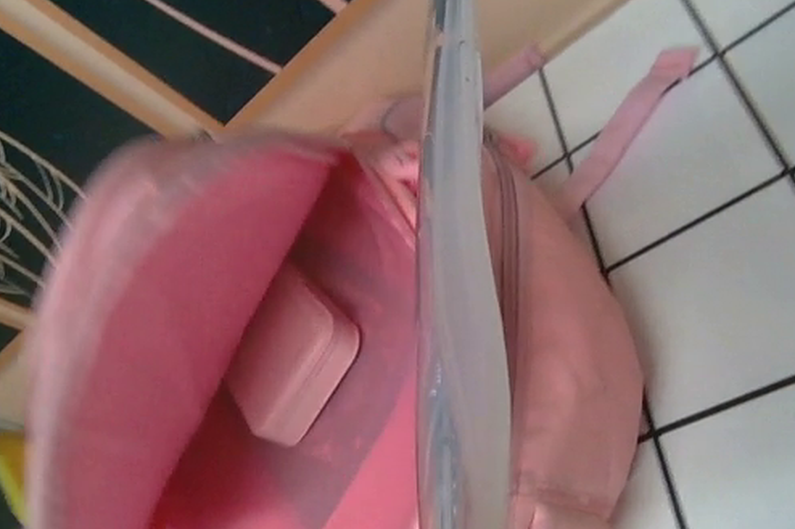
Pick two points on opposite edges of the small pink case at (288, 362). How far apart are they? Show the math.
Real size ≈ 8.6 cm
Endpoints: (251, 429), (326, 298)
Size in pixels = √((326 - 251)² + (429 - 298)²) = 151 px
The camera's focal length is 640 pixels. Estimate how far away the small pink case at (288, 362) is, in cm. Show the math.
Distance = focal length × real size / size in pixels = 640 × 8.6 / 151 = 36.5 cm
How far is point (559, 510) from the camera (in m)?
0.256
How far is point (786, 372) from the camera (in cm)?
26.7
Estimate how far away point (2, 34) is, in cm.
45.5
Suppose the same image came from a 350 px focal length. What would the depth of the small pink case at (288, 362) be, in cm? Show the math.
Distance = focal length × real size / size in pixels = 350 × 8.6 / 151 = 19.9 cm
